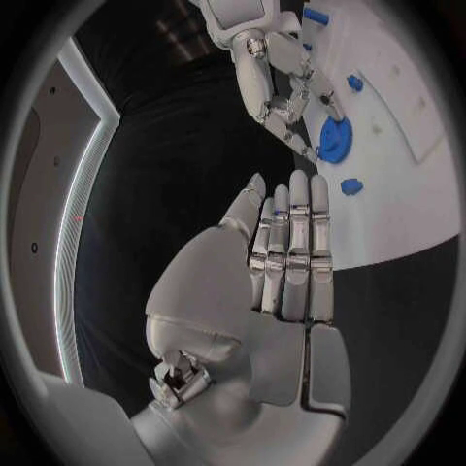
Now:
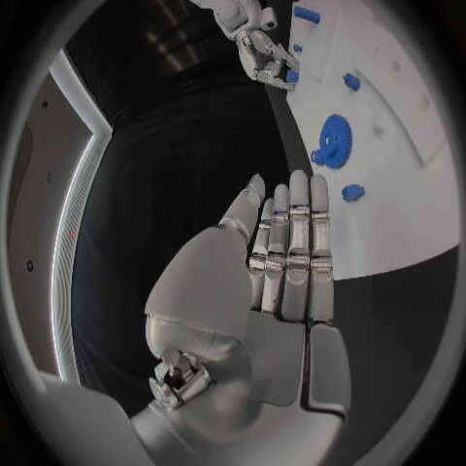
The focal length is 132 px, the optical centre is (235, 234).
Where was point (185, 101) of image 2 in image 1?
[194, 90]
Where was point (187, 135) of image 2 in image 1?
[195, 125]
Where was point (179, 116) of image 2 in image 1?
[187, 106]
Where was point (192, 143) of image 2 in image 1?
[200, 133]
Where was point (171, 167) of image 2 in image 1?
[178, 157]
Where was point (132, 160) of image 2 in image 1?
[140, 148]
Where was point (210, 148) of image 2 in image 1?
[217, 139]
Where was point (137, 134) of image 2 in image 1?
[145, 122]
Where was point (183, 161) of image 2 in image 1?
[189, 151]
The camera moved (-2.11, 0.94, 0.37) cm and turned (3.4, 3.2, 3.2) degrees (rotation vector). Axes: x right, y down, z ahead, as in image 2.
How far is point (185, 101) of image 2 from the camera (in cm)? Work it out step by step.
Same point in image 1: (194, 90)
Lens distortion: too large to triangulate
Depth ≈ 92.9 cm
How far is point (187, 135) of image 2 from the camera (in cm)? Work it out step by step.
Same point in image 1: (195, 125)
Lens distortion: too large to triangulate
Depth ≈ 79.7 cm
